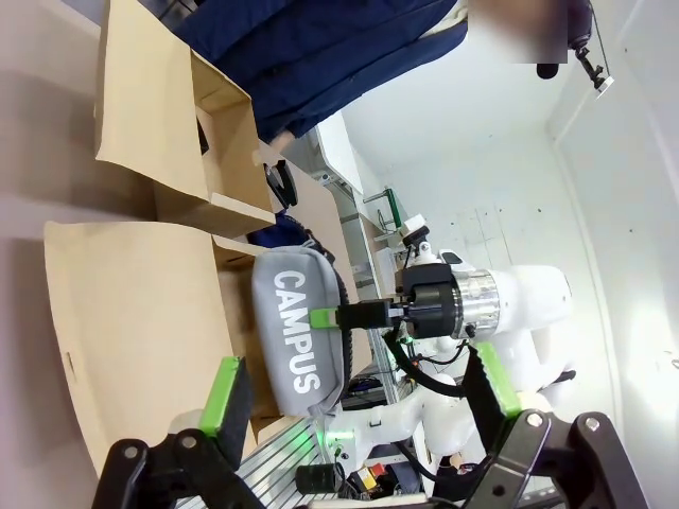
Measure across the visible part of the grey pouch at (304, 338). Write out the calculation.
Actual span ≈ 21.0 cm
Endpoints: (293, 246), (314, 415)
Span in pixels = √((314 - 293)² + (415 - 246)²) = 170 px
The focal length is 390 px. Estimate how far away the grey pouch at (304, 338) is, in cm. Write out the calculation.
Depth = focal length × actual span / span in pixels = 390 × 21.0 / 170 = 48.2 cm
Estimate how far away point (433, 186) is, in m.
3.774
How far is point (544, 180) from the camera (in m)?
3.454
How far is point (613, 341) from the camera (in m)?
2.962
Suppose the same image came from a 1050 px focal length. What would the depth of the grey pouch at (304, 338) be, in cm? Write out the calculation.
Depth = focal length × actual span / span in pixels = 1050 × 21.0 / 170 = 129.7 cm
